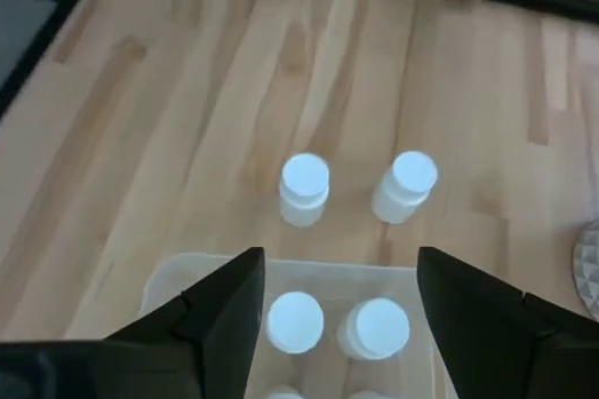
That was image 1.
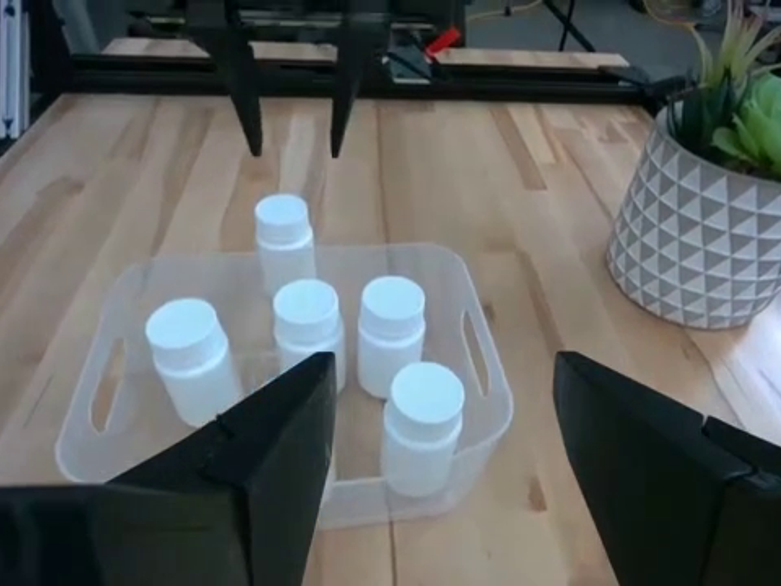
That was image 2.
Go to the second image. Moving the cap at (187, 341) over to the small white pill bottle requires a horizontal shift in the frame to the right.
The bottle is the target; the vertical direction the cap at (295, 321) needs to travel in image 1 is up.
